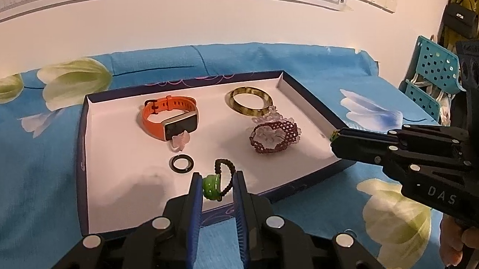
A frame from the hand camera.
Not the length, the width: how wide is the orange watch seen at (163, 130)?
6.2 cm
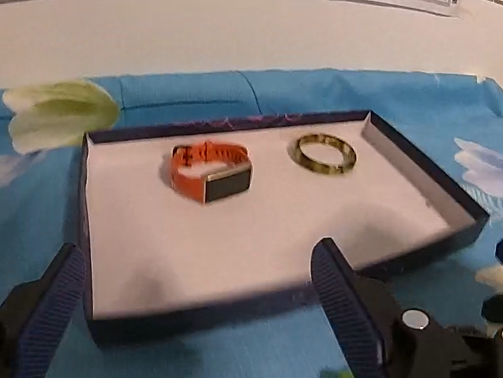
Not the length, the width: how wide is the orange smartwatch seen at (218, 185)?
6.2 cm
